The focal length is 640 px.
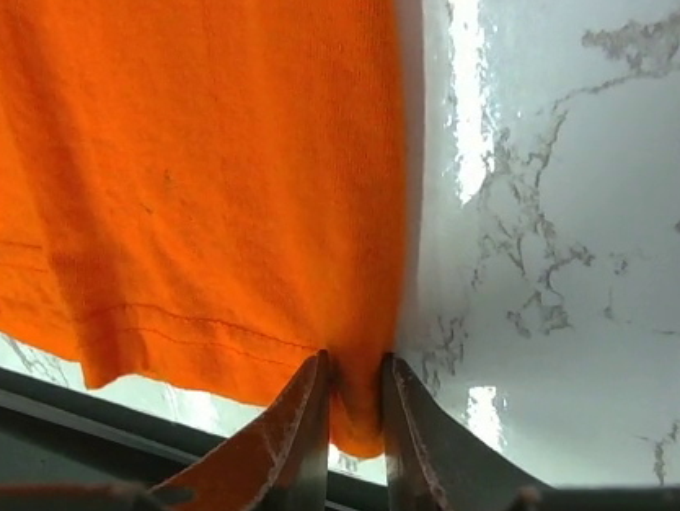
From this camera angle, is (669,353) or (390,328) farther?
(390,328)

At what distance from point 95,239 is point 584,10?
13.7cm

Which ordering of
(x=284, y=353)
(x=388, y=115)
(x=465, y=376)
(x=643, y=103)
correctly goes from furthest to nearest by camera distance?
(x=284, y=353), (x=465, y=376), (x=388, y=115), (x=643, y=103)

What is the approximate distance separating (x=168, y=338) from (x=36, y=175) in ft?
0.18

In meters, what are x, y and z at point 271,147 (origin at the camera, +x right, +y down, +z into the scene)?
(-0.015, -0.023, 0.138)

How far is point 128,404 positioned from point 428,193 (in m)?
0.14

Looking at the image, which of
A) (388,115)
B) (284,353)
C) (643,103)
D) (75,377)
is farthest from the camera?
(75,377)

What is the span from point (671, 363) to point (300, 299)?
8.0 centimetres

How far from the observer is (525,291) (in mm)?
125

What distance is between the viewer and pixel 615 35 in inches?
3.88

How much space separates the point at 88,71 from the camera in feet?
0.51

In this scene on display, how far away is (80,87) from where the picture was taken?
160 mm

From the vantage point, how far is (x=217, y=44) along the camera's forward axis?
0.14 m

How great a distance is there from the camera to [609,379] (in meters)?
0.12

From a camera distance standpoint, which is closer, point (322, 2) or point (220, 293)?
point (322, 2)

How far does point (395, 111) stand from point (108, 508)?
99 millimetres

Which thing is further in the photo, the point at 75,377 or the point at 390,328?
the point at 75,377

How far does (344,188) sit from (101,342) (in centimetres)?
10.0

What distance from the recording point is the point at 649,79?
0.10 metres

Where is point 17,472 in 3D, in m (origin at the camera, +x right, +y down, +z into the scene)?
(-0.147, 0.099, 0.289)

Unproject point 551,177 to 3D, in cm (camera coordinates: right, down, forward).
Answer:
(3.8, -1.4, 11.3)

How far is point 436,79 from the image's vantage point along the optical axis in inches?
4.58

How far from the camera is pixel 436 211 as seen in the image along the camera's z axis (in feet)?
0.42
